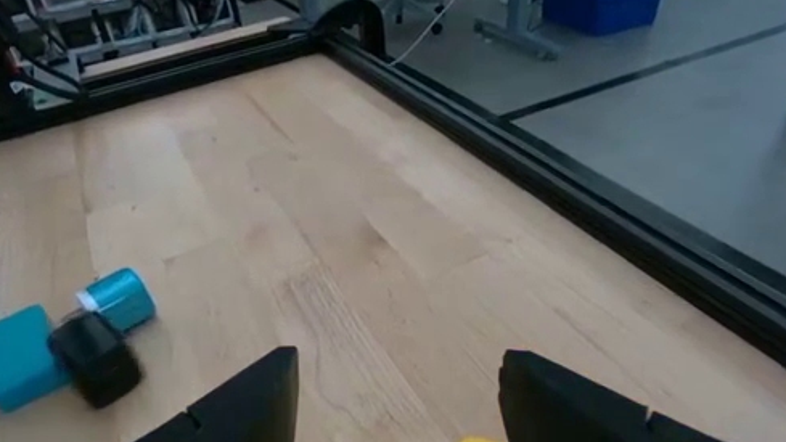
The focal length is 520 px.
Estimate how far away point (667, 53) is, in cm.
268.9
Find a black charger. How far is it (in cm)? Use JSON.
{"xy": [89, 346], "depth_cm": 26.4}
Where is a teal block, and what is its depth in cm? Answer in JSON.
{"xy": [24, 373], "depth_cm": 27.4}
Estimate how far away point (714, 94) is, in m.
2.31
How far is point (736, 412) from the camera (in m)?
0.23
